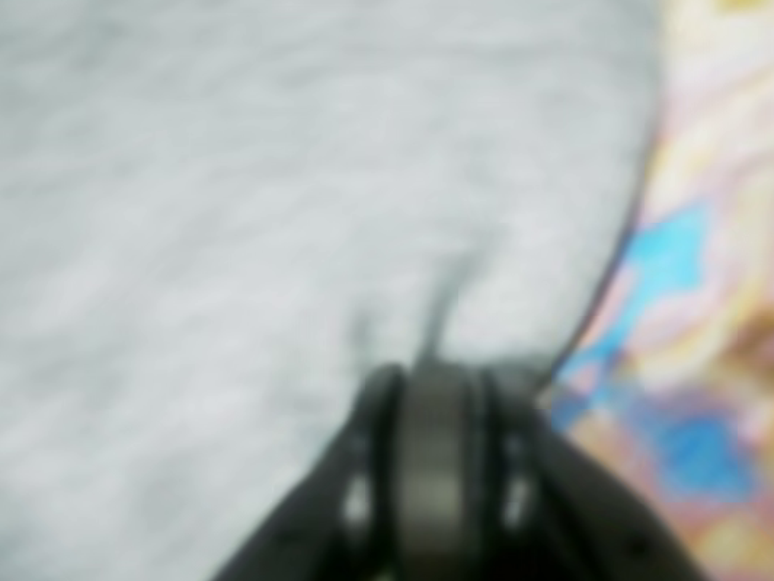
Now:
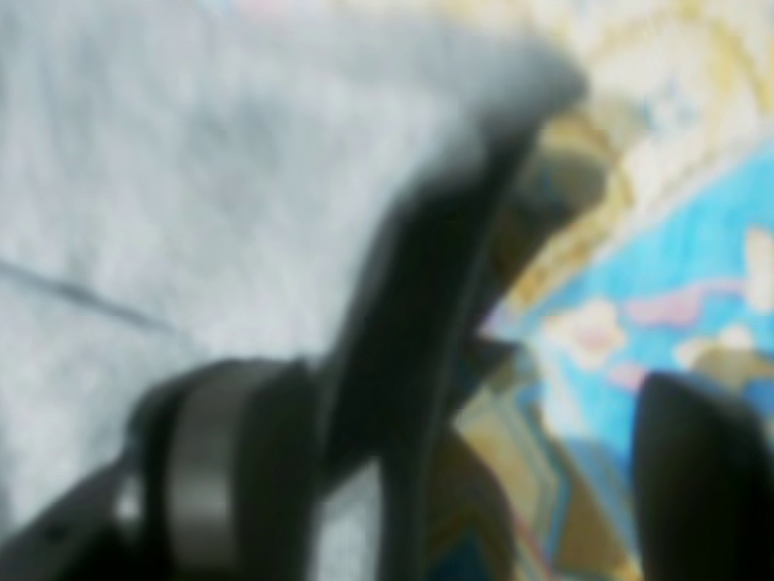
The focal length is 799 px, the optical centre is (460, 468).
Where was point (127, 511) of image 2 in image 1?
on the gripper
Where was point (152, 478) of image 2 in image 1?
on the gripper
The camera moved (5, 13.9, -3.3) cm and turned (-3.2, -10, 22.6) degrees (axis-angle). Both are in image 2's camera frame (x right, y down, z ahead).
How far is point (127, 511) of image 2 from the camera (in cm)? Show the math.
Match in image 1: it moves with the camera, so can't triangulate
Depth ≈ 8.4 cm
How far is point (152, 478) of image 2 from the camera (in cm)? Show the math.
Match in image 1: it moves with the camera, so can't triangulate
Depth ≈ 8.5 cm
